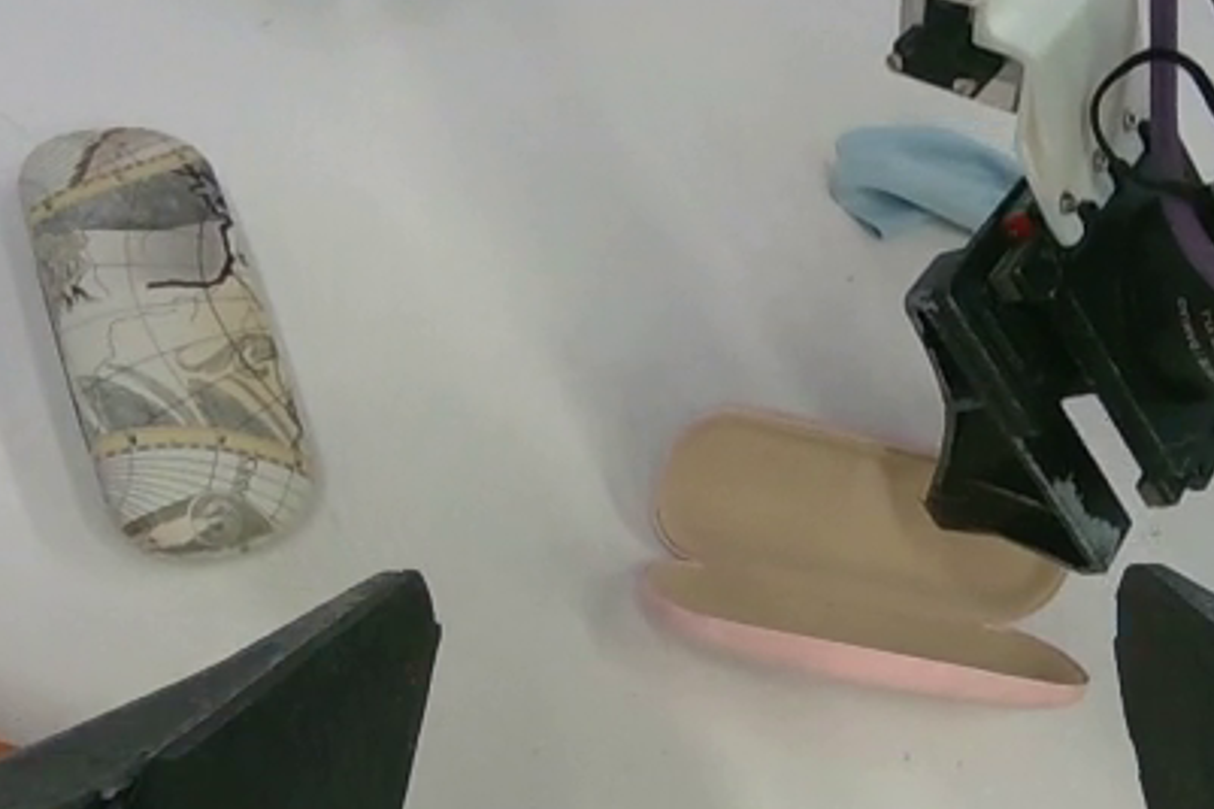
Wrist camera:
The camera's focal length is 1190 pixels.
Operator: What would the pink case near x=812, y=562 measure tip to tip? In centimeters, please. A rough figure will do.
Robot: Approximately 15 cm
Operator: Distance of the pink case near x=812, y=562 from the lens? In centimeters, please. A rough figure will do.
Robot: Approximately 44 cm
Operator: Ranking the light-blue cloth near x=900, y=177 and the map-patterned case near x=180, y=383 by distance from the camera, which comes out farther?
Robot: The light-blue cloth
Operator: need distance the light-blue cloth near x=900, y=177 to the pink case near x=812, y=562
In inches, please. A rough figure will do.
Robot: Approximately 8 in
